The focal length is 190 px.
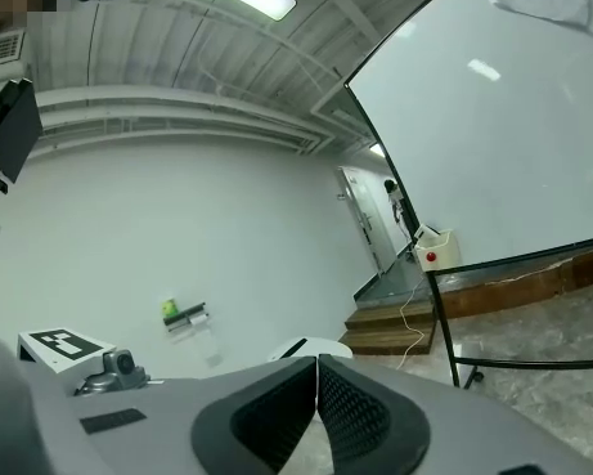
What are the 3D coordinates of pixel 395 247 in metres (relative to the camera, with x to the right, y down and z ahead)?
(2.013, 0.185, 3.645)

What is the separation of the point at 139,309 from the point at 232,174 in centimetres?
139.7

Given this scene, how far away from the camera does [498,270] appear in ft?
4.022

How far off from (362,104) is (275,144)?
1.935 meters

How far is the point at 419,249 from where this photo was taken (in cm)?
58.1

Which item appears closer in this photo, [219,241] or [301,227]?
[219,241]

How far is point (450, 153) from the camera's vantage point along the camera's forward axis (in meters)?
0.494

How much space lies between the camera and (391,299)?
6.626 ft

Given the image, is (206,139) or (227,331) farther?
(206,139)

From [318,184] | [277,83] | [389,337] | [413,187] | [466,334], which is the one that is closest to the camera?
[413,187]

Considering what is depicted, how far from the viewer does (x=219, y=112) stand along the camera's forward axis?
5.340 feet

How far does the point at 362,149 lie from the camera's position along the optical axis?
3592 millimetres

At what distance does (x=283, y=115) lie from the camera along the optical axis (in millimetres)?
1952

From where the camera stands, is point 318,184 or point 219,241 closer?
point 219,241

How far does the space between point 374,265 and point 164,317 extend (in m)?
2.876

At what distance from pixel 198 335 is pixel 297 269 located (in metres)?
1.092

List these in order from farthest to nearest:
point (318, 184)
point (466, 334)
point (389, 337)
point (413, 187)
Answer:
point (318, 184) → point (389, 337) → point (466, 334) → point (413, 187)

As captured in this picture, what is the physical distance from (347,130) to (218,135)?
1884 millimetres

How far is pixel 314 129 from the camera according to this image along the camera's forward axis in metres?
2.357

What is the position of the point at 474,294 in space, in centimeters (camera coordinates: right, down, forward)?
(155.4, 46.9, 125.6)

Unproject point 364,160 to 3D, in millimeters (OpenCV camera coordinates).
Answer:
(1601, -1888, 4383)

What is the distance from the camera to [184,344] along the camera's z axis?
1.092m

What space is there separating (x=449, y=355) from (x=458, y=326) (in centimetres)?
101.4
